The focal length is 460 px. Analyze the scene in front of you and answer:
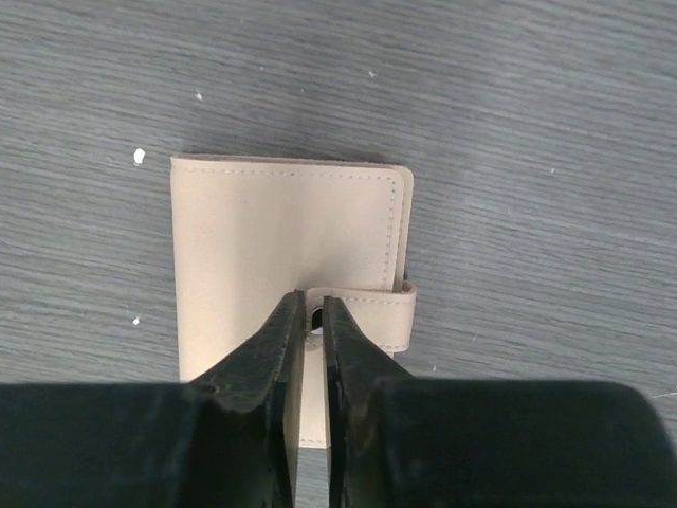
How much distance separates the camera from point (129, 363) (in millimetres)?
176

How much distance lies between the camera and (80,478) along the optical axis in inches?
1.16

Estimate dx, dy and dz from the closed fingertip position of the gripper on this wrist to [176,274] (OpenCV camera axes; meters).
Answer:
(-0.046, -0.010, 0.005)

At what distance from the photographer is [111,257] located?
162 millimetres

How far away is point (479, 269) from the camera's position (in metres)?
0.17

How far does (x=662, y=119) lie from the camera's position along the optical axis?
15.5cm

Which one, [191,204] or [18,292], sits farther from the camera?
[18,292]

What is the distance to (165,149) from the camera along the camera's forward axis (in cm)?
15.2

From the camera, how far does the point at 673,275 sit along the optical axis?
173 mm

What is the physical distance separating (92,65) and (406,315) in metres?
0.13

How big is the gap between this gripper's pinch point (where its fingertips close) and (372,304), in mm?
21

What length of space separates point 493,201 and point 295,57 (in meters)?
0.08

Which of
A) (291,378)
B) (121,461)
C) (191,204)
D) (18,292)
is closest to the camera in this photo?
(121,461)

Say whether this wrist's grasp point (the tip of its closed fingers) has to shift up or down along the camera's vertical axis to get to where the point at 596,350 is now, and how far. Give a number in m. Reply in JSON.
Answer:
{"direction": "down", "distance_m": 0.020}

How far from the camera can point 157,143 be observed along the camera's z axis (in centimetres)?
15.1

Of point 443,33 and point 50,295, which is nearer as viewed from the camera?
point 443,33

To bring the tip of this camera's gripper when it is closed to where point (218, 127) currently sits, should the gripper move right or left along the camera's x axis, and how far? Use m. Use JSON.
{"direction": "left", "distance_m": 0.031}

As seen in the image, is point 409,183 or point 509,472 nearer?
point 509,472

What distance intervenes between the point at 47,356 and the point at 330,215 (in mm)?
126

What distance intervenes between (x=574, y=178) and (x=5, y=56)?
0.632ft

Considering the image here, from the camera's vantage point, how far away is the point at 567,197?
0.16 meters

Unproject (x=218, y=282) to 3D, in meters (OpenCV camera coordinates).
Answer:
(-0.040, 0.009, 0.151)

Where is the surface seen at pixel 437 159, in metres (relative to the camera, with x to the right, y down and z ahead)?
(0.033, -0.032, 0.156)

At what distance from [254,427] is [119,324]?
147mm

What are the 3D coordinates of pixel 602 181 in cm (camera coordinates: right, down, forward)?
(9.1, -2.5, 16.1)

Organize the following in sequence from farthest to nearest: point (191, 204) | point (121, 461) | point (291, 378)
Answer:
point (191, 204) → point (291, 378) → point (121, 461)

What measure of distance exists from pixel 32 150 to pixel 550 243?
0.603 feet
